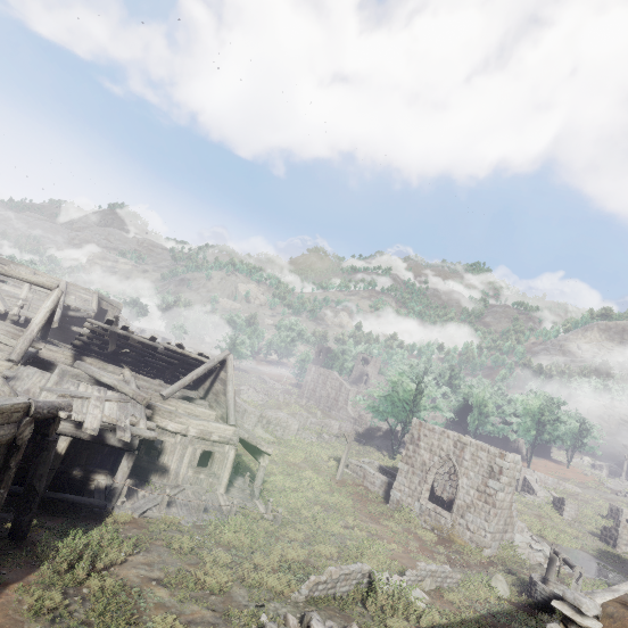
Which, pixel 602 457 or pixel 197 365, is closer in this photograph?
pixel 197 365

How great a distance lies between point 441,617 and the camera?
36.0ft

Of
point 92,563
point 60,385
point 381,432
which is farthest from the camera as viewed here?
point 381,432

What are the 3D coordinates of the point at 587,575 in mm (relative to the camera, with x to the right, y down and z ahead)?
(14805, 14222, 20409)

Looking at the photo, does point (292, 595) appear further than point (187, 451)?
No

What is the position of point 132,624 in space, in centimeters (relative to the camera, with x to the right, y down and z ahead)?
(-358, 610, 712)

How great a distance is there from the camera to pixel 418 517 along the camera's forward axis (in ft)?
72.1

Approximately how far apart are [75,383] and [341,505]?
1538 centimetres

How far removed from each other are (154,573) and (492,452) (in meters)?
17.8

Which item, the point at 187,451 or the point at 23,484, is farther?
the point at 187,451

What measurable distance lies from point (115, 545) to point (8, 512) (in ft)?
11.4

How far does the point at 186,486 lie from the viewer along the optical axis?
16.3 m

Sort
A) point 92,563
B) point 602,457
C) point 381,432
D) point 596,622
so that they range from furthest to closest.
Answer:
point 602,457, point 381,432, point 92,563, point 596,622

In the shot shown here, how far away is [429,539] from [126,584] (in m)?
15.9

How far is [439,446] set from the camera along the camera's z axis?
22552 mm

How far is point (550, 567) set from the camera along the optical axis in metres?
15.5

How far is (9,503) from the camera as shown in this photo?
37.0 feet

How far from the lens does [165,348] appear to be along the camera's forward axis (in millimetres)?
20933

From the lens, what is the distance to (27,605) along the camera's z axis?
655cm

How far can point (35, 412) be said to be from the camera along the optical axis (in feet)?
24.8

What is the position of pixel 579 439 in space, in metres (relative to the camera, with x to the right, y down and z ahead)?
(36.97, 17.68, 52.22)

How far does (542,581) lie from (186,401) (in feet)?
57.9

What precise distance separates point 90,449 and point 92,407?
2.89 meters
